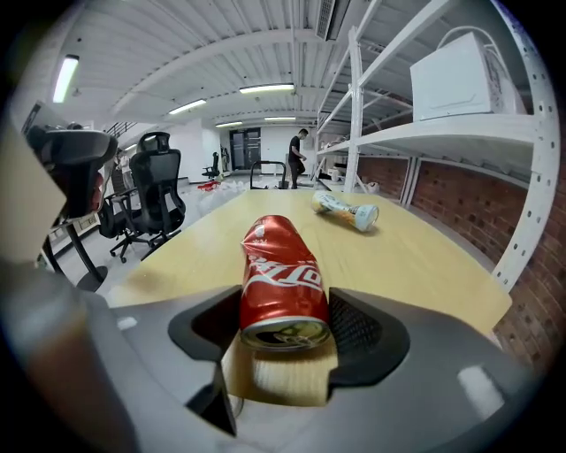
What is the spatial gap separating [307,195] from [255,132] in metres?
6.313

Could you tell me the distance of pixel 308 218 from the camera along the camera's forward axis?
0.963ft

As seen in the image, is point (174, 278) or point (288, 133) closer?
point (174, 278)

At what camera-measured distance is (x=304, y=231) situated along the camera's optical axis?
242 millimetres

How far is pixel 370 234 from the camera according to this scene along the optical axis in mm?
225

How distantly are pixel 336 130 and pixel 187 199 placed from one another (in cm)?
387.0

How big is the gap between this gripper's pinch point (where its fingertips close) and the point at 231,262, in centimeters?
9.4

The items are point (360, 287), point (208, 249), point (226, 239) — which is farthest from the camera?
point (226, 239)

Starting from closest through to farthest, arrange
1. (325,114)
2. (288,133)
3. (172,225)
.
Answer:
(172,225)
(325,114)
(288,133)

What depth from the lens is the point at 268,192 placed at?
0.535 metres

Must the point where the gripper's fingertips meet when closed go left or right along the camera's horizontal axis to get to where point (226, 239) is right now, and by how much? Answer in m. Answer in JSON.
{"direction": "left", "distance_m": 0.098}

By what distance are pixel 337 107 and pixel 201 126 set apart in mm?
5371

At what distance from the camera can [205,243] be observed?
0.207 metres

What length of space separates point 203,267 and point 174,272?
4.4cm

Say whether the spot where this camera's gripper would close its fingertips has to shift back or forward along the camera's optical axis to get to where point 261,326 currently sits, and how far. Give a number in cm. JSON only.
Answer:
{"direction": "back", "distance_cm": 4.7}

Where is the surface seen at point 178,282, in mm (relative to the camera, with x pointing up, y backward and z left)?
(-76, -130, 135)

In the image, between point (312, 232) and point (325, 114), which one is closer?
point (312, 232)

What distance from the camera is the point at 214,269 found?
0.513ft

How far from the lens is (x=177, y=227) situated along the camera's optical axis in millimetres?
1029

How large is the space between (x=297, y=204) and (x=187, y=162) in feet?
20.795

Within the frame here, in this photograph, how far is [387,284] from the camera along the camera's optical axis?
12.4 cm

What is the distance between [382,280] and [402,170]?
1.418 m

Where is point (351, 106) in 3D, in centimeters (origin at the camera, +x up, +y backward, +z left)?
(108.5, -94.3, -61.0)

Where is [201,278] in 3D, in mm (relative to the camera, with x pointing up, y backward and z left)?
(-70, -141, 106)

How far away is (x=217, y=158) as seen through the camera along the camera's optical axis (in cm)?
394.4

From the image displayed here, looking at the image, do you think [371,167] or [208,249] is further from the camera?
[371,167]

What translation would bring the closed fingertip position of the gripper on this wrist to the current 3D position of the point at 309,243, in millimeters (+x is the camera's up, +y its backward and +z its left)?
(18, -100, -44)
